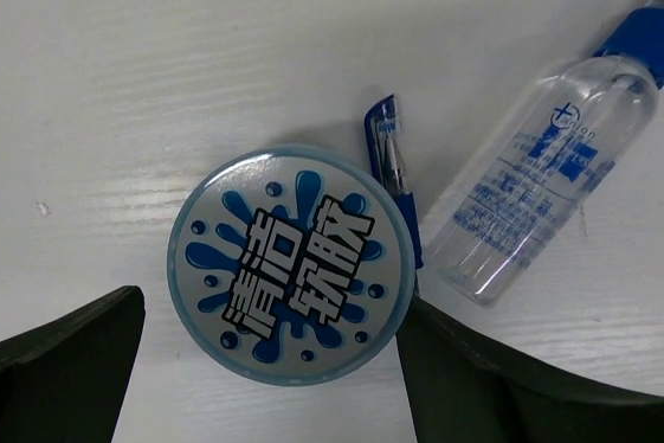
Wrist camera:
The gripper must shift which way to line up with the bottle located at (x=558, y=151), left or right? right
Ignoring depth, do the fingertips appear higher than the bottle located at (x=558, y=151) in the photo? no
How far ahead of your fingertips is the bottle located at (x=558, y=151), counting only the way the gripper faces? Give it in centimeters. 3.9
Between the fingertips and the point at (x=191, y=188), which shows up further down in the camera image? the fingertips
